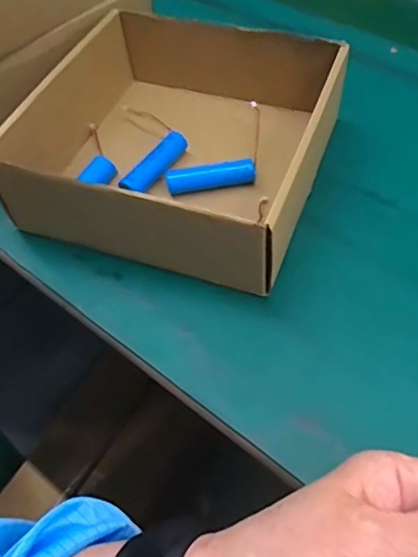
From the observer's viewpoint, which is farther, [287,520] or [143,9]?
[143,9]

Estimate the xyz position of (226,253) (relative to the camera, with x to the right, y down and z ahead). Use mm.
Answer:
(11, -16, 336)

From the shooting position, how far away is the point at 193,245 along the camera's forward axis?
348 mm

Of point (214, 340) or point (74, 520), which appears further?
point (214, 340)

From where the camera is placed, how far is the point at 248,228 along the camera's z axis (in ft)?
1.01

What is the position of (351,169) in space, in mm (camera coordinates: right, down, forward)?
(110, -85, 415)

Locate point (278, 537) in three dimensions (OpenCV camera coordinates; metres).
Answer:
(0.026, 0.097, 0.211)

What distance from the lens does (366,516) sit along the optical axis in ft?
0.68

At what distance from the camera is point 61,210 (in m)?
0.38

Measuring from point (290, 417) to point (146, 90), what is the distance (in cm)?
34.7

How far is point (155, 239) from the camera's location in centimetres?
36.1

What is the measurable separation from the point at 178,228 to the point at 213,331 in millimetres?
69

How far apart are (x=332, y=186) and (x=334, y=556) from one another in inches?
10.64

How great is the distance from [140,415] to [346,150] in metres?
0.61

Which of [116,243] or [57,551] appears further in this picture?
[116,243]

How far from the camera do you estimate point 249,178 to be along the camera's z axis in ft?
1.35

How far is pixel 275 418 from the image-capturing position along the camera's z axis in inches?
12.60

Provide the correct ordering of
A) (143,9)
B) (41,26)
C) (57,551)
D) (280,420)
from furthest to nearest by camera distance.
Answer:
(143,9), (41,26), (280,420), (57,551)

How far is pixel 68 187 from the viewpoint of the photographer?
347 millimetres

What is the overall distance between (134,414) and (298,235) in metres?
0.60

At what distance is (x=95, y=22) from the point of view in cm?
44.0

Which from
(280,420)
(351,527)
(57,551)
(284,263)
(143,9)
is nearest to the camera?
(351,527)

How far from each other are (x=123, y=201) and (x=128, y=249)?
2.21 inches
